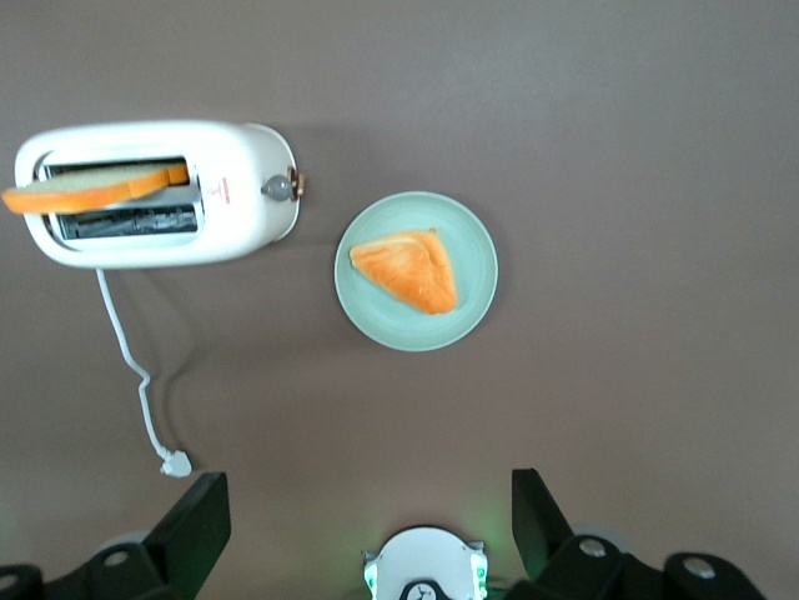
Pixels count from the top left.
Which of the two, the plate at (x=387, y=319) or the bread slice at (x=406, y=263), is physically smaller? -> The bread slice
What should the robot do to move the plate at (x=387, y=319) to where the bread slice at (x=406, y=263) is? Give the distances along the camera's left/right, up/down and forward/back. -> Right: 2.4 centimeters, then up: 6.8 centimeters, then back: 5.9 centimeters
